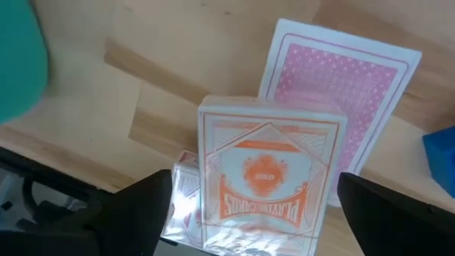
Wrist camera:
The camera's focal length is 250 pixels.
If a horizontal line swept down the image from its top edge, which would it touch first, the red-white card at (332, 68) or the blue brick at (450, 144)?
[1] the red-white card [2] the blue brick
1
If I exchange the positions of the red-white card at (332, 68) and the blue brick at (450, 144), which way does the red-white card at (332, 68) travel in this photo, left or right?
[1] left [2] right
2
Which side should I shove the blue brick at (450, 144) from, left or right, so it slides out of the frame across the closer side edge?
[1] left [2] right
1
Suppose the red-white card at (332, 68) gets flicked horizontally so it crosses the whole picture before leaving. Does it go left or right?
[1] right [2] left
2
